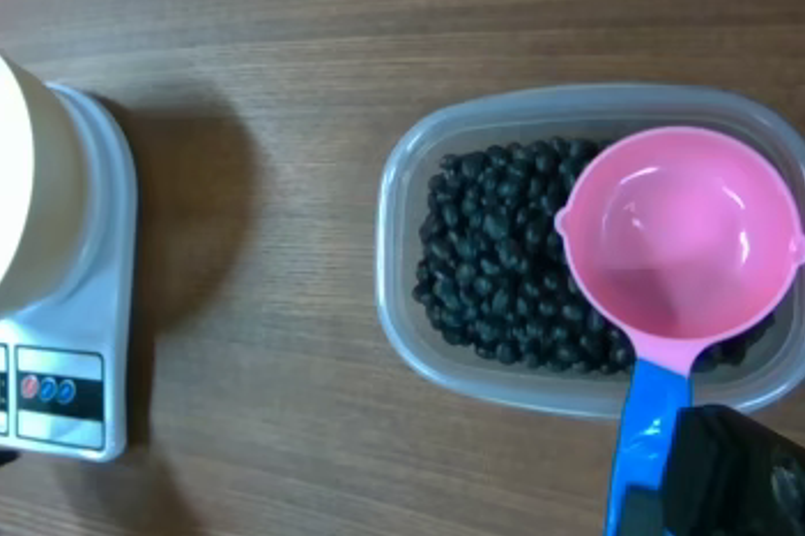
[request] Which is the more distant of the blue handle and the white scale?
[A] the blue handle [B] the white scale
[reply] B
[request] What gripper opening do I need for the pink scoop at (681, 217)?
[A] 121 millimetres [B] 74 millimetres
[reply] B
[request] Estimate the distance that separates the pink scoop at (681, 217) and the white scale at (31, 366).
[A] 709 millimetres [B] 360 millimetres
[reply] B
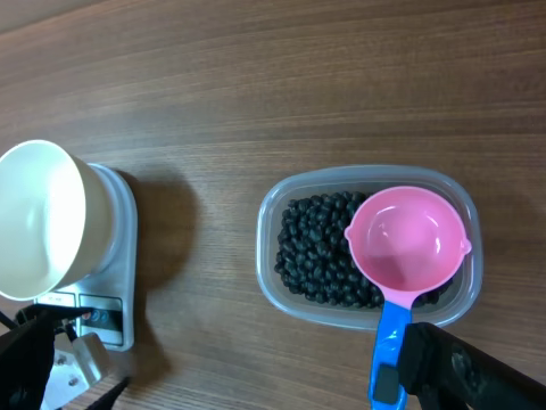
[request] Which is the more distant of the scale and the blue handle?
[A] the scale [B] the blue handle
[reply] A
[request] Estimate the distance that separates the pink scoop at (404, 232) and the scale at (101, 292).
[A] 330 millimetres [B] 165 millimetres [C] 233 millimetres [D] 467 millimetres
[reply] A
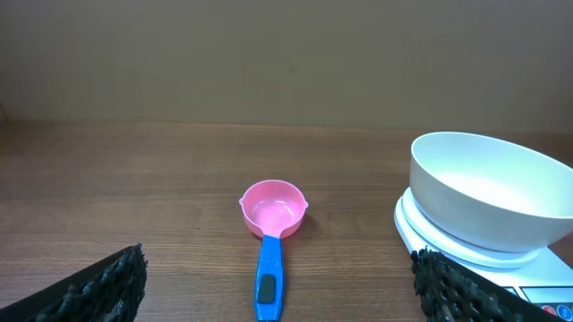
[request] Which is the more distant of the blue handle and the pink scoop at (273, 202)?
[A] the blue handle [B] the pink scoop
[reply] B
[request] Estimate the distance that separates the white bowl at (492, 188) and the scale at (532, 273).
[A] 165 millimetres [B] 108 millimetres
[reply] B
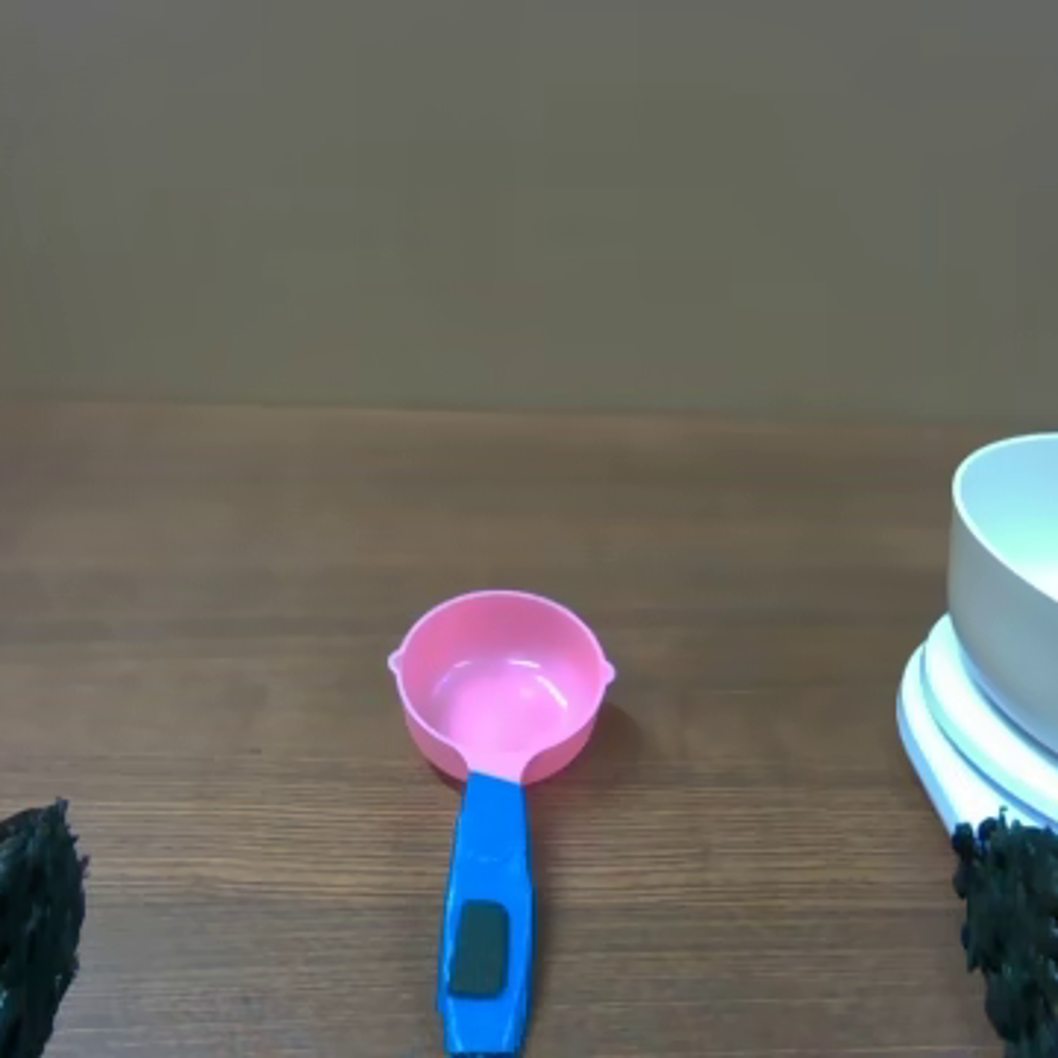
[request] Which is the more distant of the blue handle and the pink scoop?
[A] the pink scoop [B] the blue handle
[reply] A
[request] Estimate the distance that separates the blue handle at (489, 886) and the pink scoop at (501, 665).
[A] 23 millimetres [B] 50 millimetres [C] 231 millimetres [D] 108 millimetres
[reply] D
